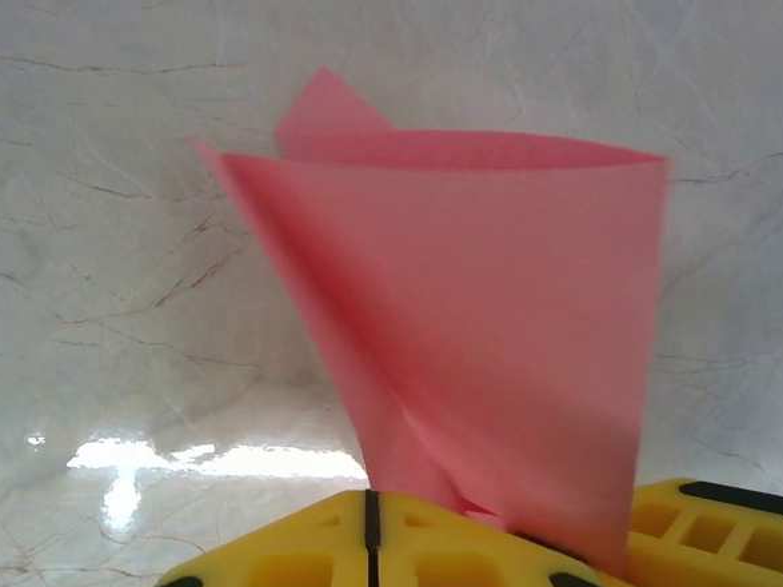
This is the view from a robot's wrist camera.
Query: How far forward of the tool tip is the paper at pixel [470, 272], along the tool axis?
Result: Approximately 4.8 cm
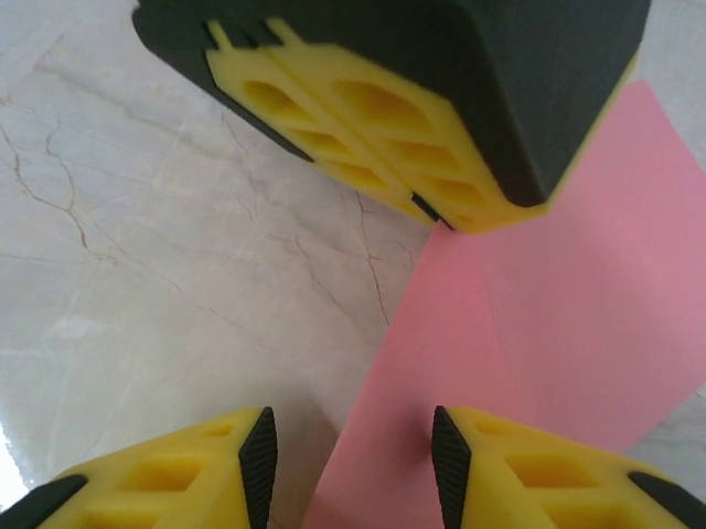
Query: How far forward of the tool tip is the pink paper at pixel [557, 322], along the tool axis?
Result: Approximately 3.8 cm
